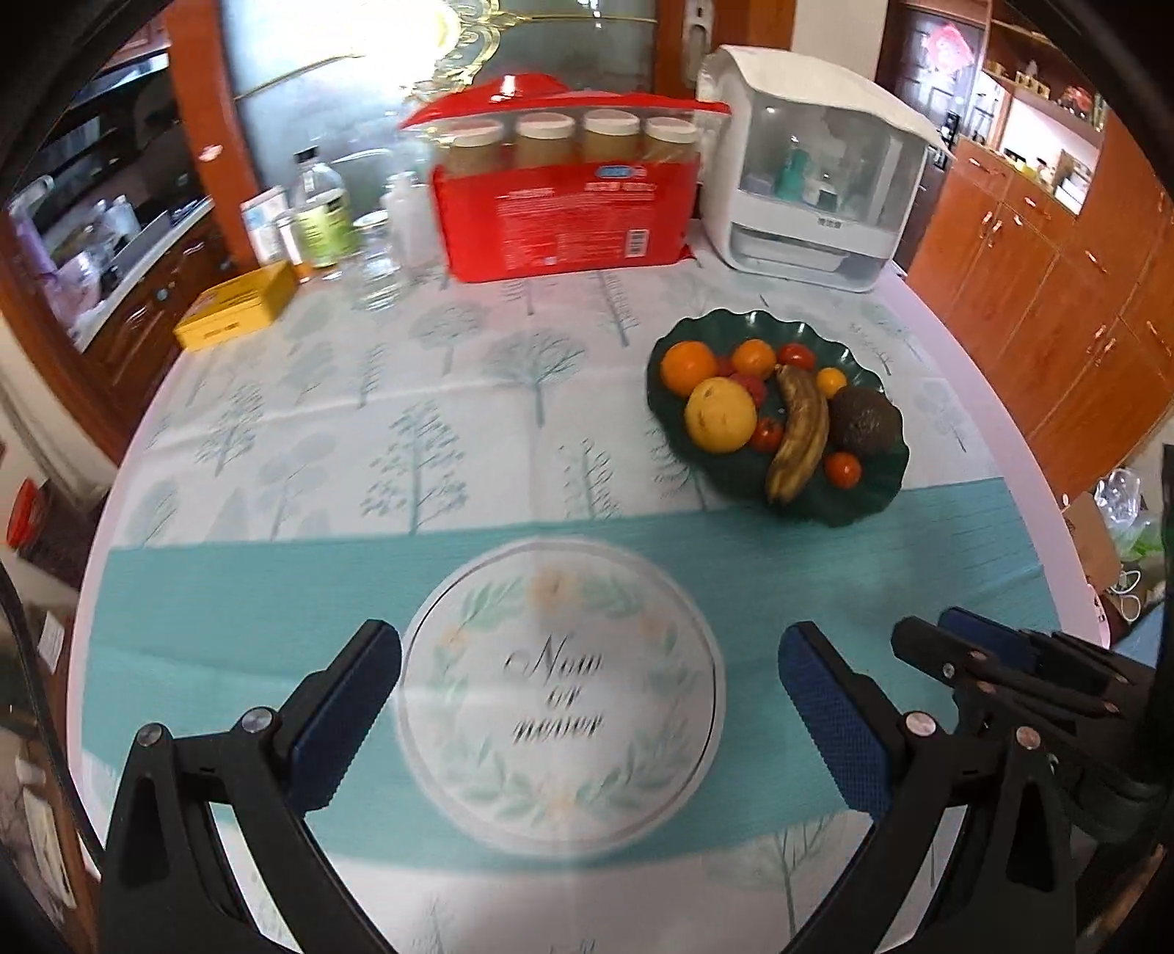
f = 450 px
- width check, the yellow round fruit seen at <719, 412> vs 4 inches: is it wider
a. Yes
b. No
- b
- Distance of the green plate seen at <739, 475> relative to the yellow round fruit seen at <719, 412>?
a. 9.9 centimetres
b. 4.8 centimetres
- b
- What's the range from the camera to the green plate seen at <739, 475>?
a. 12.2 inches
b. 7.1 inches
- a
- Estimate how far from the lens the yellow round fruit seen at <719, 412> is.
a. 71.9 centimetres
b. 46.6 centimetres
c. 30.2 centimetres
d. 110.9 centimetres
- c
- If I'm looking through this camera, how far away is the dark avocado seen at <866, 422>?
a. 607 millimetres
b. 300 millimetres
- b
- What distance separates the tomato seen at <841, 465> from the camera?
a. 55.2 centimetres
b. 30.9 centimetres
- b
